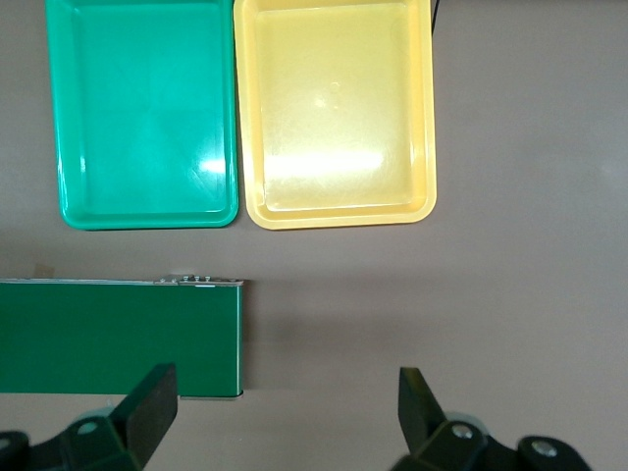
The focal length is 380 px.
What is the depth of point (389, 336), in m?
0.565
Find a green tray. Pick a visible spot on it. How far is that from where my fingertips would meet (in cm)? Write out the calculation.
Where the fingertips would meet: at (291, 375), depth ≈ 16.4 cm
Green tray: at (142, 68), depth ≈ 54.1 cm
Ahead = object depth − fingertip depth = 54.1 − 16.4 = 37.7 cm
Right of the fingertips ≈ -23.8 cm
Down from the fingertips ≈ -30.2 cm
Straight-line distance = √(ahead² + right² + down²) = √(37.7² + (-23.8)² + (-30.2)²) = 53.8 cm
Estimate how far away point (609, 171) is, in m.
0.549
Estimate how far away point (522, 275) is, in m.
0.559
